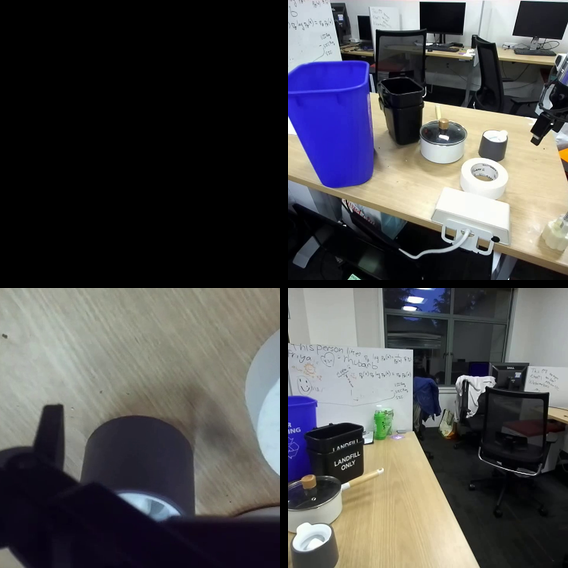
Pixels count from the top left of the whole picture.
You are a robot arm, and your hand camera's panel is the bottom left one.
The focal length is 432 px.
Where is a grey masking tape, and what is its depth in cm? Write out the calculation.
Position in the image: (139, 456)
Edges: (87, 440), (193, 473)
Span in pixels = √((193 − 87)² + (473 − 440)²) = 111 px
Real span ≈ 9.2 cm
Depth = focal length × real span ÷ span in pixels = 432 × 9.2 ÷ 111 = 35.8 cm
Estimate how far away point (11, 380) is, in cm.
36.4
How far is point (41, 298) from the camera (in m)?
0.32
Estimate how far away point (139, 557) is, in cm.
7.6
